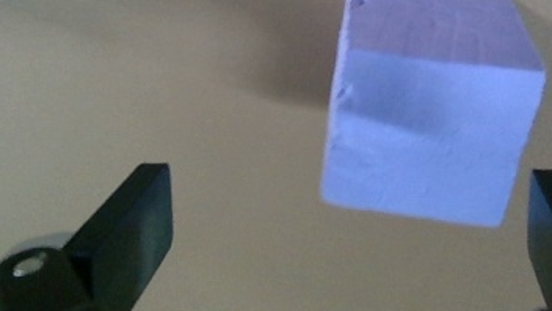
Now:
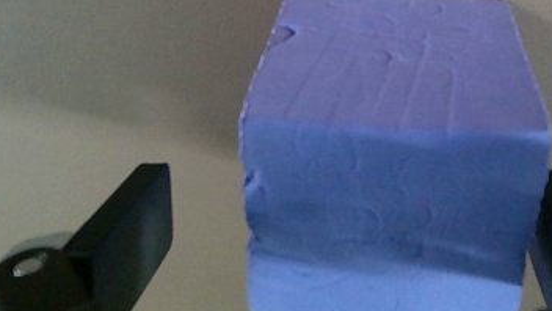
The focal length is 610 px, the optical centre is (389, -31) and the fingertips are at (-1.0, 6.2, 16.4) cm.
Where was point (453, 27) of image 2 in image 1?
[474, 8]
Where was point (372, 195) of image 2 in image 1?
[424, 108]
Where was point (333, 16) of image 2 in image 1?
out of view
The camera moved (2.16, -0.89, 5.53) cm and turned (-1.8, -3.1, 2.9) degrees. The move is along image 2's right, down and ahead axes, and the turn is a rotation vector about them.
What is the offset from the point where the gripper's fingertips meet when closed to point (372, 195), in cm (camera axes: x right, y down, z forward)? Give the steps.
Match in image 1: (424, 108)
Lens distortion: small
Corrected for the turn = (424, 108) rotated by (1.8, 3.1, -2.9) degrees = (463, 86)
Shift in y = 86 − 195 = -109 px
Pixels from centre = 86 − (-31) = 117 px
Depth = (focal length × move down − pixels from centre × move ahead) / shift = (610 × (-0.89) − 117 × 5.53) / (-109) = (-542.9 − 647.01) / (-109) = -1189.91 / (-109) = 10.9 cm
Right of the camera = (x − centre x) × depth / focal length = (372 − 389) × 10.9 / 610 = -0.3 cm
Down from the camera = (y − centre y) × depth / focal length = (195 − (-31)) × 10.9 / 610 = 4.0 cm
From the fingertips = (right, down, depth) − fingertips = (-0.3, 4.0, 10.9) − (-1.0, 6.2, 16.4) = (0.7, -2.2, -5.5) cm
Between the fingers? no
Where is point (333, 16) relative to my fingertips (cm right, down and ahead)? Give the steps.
Match in image 1: out of view, so can't triangulate
Estimated depth ≈ 14.8 cm
Right of the camera = (x − centre x) × depth / focal length = (333 − 389) × 14.8 / 610 = -1.4 cm
Down from the camera = (y − centre y) × depth / focal length = (16 − (-31)) × 14.8 / 610 = 1.1 cm
From the fingertips = (right, down, depth) − fingertips = (-1.4, 1.1, 14.8) − (-1.0, 6.2, 16.4) = (-0.4, -5.1, -1.6) cm
Between the fingers? no
